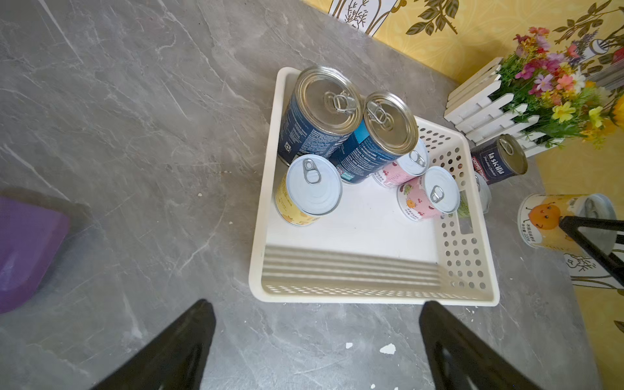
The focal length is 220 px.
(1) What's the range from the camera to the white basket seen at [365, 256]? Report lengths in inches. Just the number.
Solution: 13.1
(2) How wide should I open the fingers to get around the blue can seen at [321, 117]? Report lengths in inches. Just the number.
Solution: 3.1
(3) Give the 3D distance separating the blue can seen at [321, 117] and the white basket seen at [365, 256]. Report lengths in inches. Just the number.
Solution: 8.1
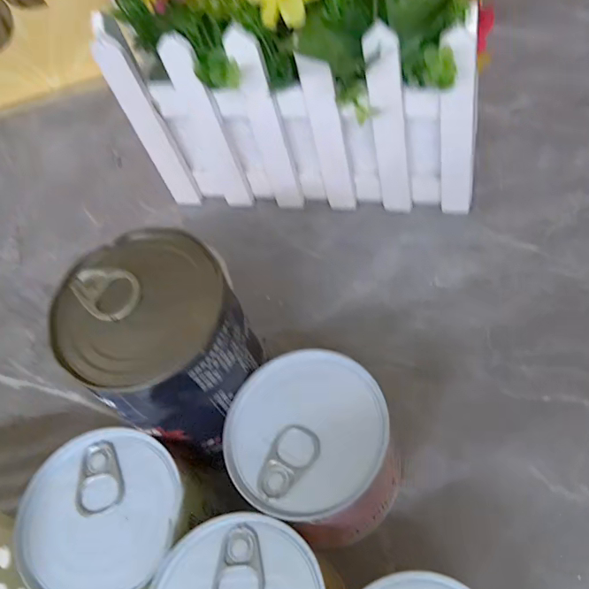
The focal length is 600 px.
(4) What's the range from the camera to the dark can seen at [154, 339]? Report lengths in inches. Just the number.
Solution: 9.5
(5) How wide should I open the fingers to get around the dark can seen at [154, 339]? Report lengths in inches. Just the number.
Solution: 3.4
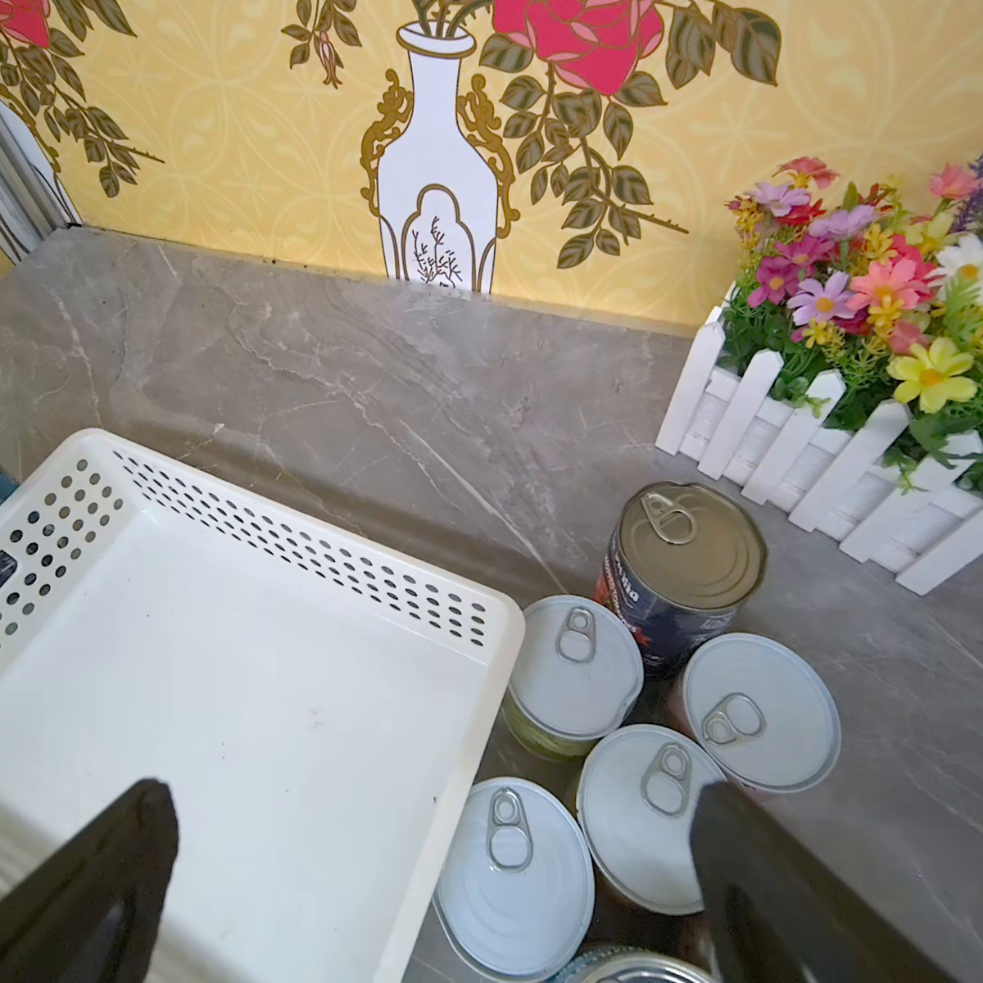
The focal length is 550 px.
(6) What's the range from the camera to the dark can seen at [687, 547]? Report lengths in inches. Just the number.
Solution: 11.3
